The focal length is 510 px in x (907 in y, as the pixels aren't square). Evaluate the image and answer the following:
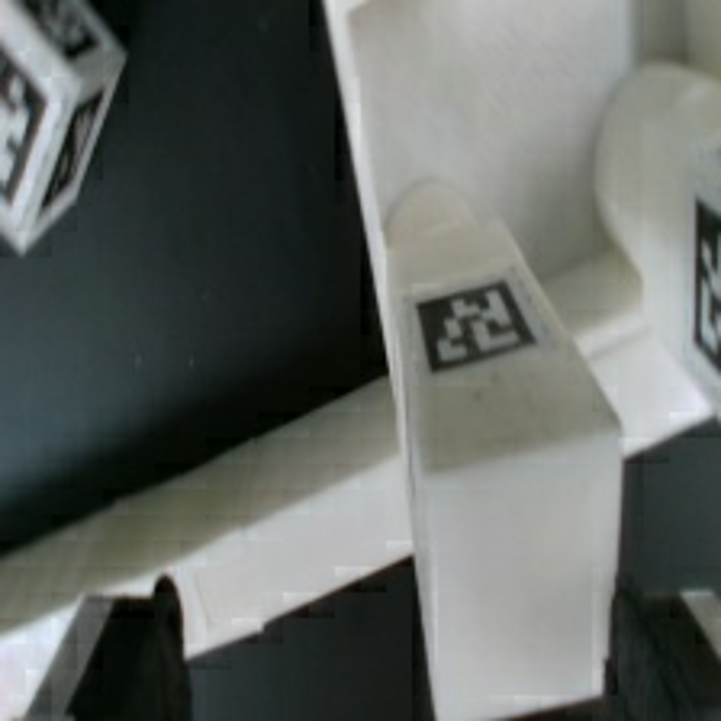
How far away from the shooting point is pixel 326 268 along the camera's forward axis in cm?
16.2

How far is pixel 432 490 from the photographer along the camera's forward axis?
0.077 meters

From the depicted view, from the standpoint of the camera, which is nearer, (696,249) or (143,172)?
(696,249)

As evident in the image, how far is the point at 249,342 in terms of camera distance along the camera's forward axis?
6.55 inches

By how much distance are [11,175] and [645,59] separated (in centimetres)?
17.0

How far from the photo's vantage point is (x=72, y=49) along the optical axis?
0.123 meters

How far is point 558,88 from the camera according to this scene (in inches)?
5.94

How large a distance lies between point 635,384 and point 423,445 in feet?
0.303

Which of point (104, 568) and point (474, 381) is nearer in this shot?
point (474, 381)

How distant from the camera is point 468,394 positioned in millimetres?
87

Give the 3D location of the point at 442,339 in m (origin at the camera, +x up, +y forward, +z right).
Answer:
(0.002, 0.100, 0.015)

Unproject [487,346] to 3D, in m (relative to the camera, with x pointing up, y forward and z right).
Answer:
(0.001, 0.095, 0.023)

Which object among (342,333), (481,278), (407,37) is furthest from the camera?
(342,333)

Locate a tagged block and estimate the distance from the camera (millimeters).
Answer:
(484, 355), 93 millimeters

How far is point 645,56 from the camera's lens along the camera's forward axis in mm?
149

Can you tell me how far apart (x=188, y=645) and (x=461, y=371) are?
0.108 metres

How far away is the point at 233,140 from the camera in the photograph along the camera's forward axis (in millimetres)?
151

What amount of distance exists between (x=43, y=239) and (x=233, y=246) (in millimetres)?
57
